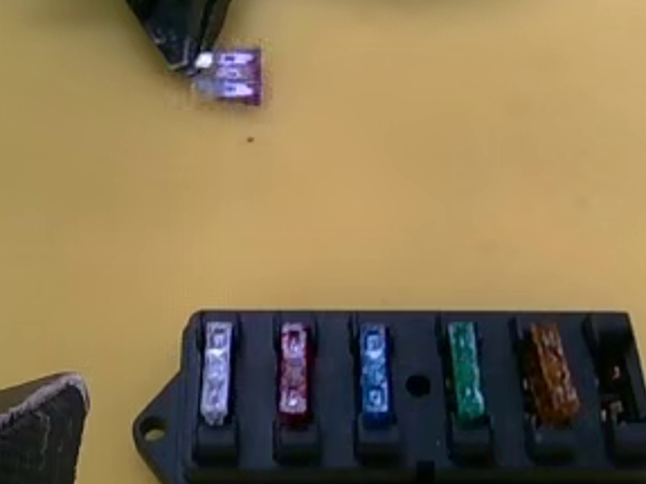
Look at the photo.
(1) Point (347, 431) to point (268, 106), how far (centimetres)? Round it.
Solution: approximately 11 centimetres
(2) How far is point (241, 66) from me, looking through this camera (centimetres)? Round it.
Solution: approximately 25 centimetres
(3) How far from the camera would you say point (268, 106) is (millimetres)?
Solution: approximately 251 millimetres
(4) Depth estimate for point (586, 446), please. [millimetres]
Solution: approximately 168 millimetres
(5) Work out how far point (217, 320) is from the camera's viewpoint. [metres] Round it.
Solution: approximately 0.18 metres
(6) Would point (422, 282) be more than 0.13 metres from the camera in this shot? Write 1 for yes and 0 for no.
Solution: 1
